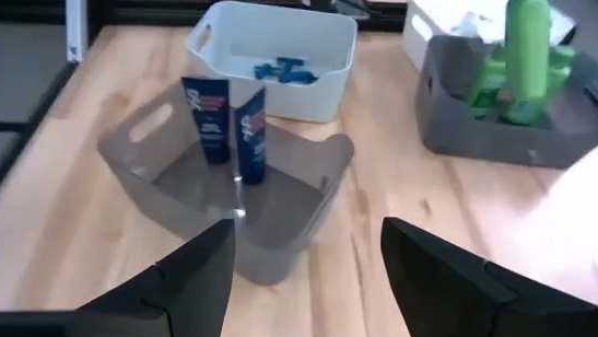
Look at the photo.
Range to point 524,115, in millimeters? Tell me briefly. -> Along the camera's viewing axis, point 524,115 is 454 mm out.
Say how far the grey tray at pixel 481,136 is from point 142,165. Measure in millimeters. Use a full sentence. -> Between the grey tray at pixel 481,136 and point 142,165, the distance is 361 mm.
Is the camera more than 200 mm away from the grey tray at pixel 481,136? Reply YES or NO. -> YES
Give me the range from the camera to point 130,176. Measure in millimeters. Use a full sentence. -> Seen from the camera, point 130,176 lies at a depth of 279 mm.
I need to know: is point 142,165 over 800 mm from the camera? Reply YES or NO. -> NO
How far away from the viewer does point 468,239 sit, in millimeters? Tell me briefly. -> The range from the camera to point 468,239 is 355 mm.
What distance is point 57,267 from the camera at, in millimeters? Use a full sentence. -> The estimated depth of point 57,267 from the camera is 302 mm.
Estimate the distance from the camera to point 67,108. Measure in millimeters. Use a full sentence. -> From the viewpoint of this photo, point 67,108 is 441 mm away.
